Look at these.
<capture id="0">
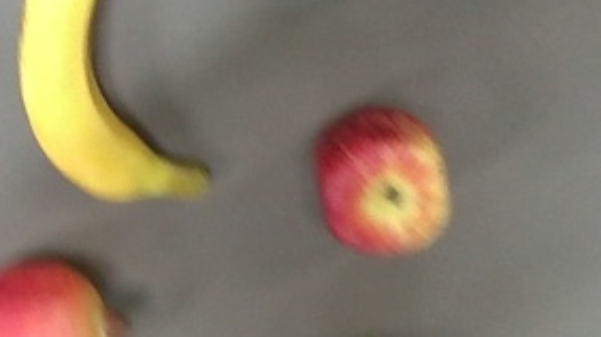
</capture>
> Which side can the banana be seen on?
Left.
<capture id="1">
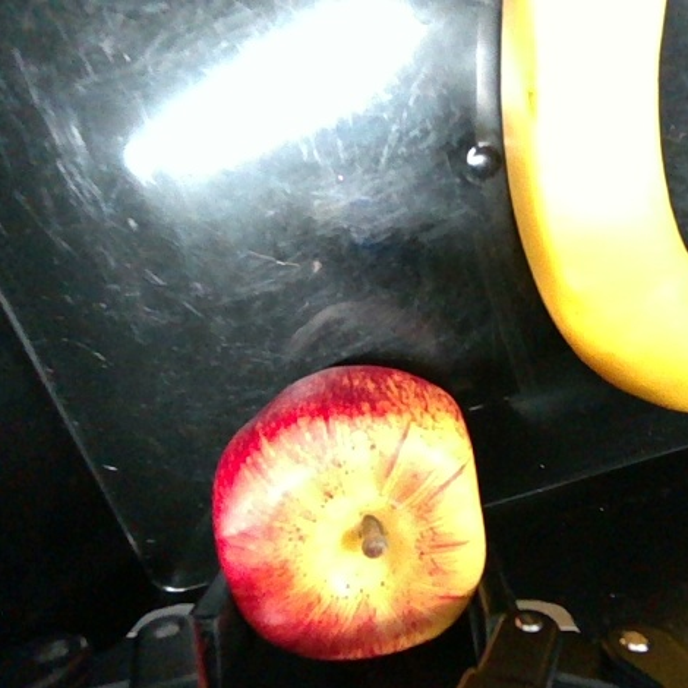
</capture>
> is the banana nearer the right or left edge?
Right.
